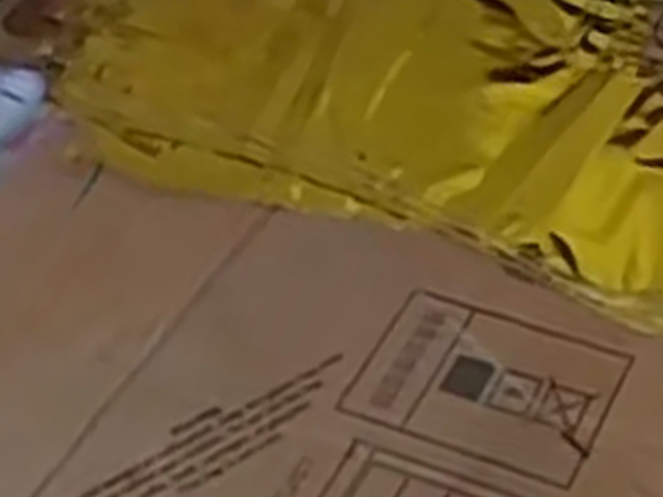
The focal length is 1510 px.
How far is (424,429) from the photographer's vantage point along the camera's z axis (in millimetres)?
542

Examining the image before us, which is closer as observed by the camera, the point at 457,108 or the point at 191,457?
the point at 191,457

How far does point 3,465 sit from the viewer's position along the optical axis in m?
0.547

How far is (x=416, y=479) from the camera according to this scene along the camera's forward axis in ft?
1.730

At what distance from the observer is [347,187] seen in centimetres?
64.1

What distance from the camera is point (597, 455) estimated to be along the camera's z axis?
52.7 cm

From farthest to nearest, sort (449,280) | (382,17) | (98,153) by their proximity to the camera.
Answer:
(382,17) > (98,153) > (449,280)

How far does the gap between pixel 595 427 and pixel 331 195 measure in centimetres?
16.3

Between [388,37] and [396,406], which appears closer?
[396,406]

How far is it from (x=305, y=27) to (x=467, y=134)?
0.106 m

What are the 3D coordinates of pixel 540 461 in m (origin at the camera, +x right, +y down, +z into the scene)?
(0.073, 0.075, 0.527)

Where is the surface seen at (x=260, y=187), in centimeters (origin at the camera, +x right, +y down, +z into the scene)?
(-3.0, -2.6, 64.5)

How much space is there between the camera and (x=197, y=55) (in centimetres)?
73.1

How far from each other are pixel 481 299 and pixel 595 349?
0.170ft

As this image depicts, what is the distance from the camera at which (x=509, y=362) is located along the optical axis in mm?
562

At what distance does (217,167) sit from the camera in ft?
2.179

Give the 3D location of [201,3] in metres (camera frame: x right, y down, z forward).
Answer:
(-0.066, -0.125, 0.777)

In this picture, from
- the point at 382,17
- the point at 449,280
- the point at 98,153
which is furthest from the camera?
the point at 382,17

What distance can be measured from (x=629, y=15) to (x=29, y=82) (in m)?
0.293

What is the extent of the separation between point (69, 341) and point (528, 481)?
0.185 meters

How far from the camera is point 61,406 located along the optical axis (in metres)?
0.565

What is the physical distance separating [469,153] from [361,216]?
0.333ft

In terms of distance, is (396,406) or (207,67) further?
(207,67)
